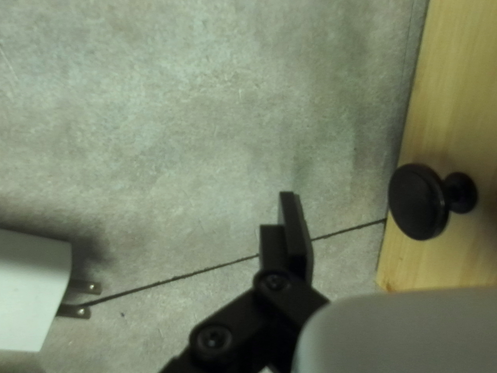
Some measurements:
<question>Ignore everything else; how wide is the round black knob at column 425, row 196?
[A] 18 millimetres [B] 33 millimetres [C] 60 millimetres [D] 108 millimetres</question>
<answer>[B]</answer>
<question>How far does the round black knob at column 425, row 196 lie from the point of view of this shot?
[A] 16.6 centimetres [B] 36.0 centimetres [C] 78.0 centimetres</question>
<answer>[A]</answer>
